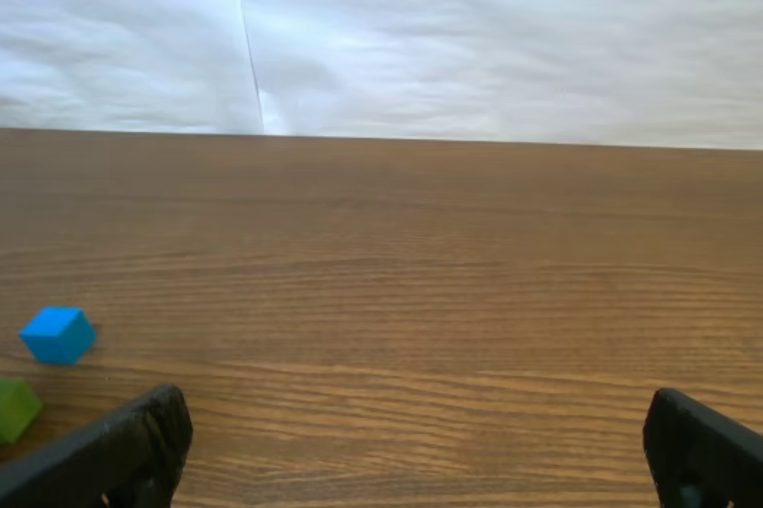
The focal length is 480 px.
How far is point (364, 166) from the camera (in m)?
0.55
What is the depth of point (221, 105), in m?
0.61
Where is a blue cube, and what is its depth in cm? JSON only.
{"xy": [58, 334], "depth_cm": 30.2}
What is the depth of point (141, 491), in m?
0.09
